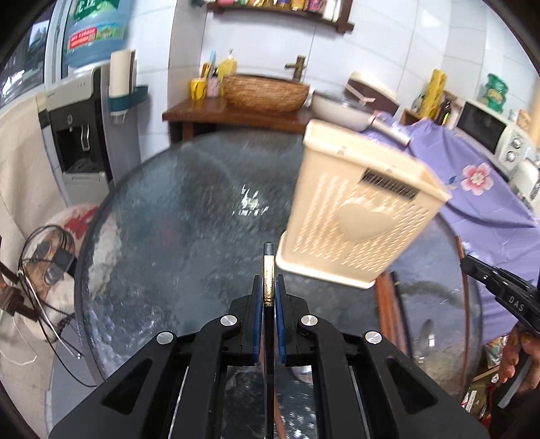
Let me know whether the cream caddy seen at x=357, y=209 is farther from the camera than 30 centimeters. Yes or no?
No.
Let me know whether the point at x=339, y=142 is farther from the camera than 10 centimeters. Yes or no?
Yes.
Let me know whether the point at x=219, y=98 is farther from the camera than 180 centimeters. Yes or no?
No.
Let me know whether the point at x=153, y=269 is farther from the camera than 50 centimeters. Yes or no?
No.
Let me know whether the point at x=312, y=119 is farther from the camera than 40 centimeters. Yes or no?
Yes.
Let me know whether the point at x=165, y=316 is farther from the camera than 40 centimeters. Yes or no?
No.
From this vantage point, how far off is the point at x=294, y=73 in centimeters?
Estimated at 84.3 centimeters.
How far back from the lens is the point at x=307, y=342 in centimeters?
6.6 centimeters, roughly.
